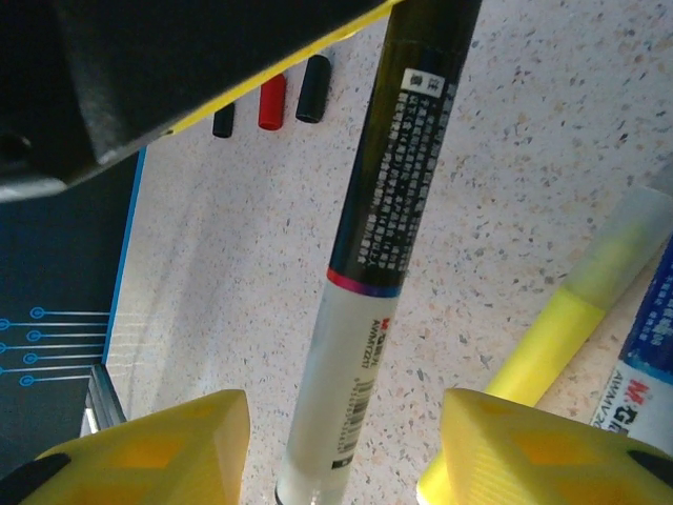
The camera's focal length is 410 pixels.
Distance from the end of the fingers to the yellow pen, please.
[A] 1.3 inches [B] 3.8 inches [C] 6.5 inches [D] 2.2 inches
[B] 3.8 inches
In the camera on the hand, the marker at <428, 34> is how much up or down from the gripper center line?
[A] up: 3.0 inches [B] down: 3.0 inches
[A] up: 3.0 inches
Checking: how far is the marker at <428, 34> from my camera right now?
[A] 1.5 inches [B] 2.7 inches [C] 0.5 inches [D] 0.8 inches
[B] 2.7 inches
how far left or right do the fingers have to go to be in line with the marker at <428, 34>
Right: 0.5 inches
